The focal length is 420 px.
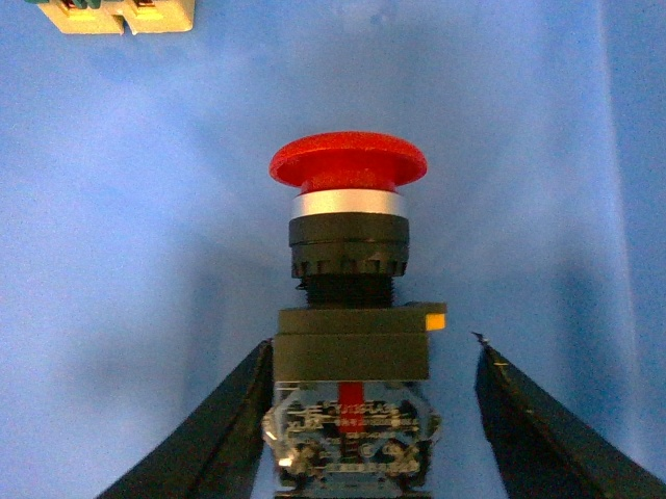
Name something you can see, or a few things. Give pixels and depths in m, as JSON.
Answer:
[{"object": "red-capped black push button", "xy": [350, 177], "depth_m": 0.089}, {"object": "blue plastic tray", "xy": [125, 229], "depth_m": 0.125}]

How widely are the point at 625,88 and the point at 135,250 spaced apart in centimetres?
15.7

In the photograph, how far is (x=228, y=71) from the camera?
133 mm

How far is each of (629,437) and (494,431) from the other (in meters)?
0.05

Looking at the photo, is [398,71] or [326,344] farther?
[398,71]

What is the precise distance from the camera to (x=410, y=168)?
3.56 inches

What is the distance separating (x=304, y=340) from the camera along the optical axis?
0.08 metres

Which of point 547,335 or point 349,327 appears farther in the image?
point 547,335

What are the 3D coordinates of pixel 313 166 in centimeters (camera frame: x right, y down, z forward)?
(-0.4, -1.9, 9.0)

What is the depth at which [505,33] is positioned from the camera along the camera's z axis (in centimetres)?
13.2

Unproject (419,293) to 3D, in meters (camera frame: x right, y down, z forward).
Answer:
(0.025, 0.011, 0.119)

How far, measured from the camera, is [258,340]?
11.8 cm

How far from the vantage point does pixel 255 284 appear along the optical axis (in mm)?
121

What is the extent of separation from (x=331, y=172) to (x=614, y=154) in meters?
0.09

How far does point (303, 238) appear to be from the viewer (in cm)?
8.9

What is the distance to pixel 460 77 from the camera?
130 mm

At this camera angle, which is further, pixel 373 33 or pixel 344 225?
pixel 373 33

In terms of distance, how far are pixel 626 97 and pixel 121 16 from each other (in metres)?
0.16
